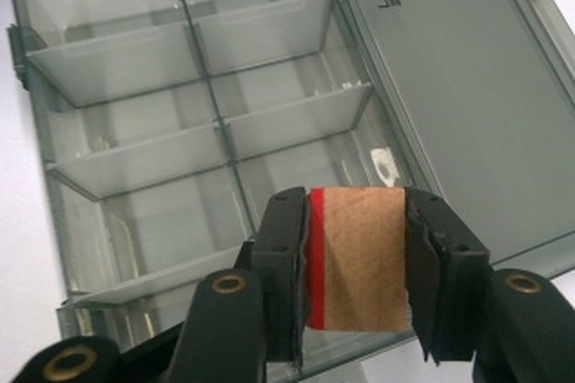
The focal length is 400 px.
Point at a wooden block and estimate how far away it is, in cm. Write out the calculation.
Position in the image: (356, 287)
Edges: (354, 187), (358, 330)
Size in pixels = sqrt((358 - 354)**2 + (330 - 187)**2) = 143 px
Physical size ~ 3.1 cm
Depth = focal length * physical size / size in pixels = 400 * 3.1 / 143 = 8.7 cm
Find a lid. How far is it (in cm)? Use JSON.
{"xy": [534, 158], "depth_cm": 20.7}
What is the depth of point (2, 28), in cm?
19.7
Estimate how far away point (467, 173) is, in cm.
19.8
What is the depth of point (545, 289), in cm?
6.6
